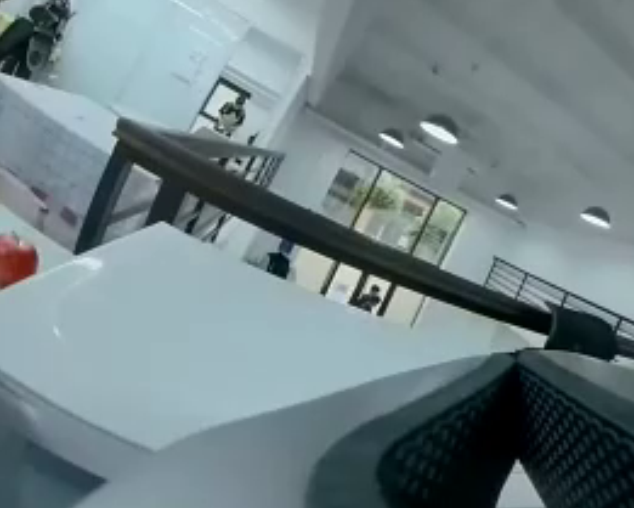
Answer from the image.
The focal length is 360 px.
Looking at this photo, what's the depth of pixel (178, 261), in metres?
Its depth is about 0.334 metres.
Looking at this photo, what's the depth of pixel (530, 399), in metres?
Its depth is about 0.091 metres.
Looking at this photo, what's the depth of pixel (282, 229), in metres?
Its depth is about 0.901 metres.
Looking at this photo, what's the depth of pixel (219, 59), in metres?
Its depth is about 4.173 metres.
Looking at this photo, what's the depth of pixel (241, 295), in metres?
Its depth is about 0.333 metres.
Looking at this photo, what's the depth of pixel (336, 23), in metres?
Its depth is about 2.499 metres.
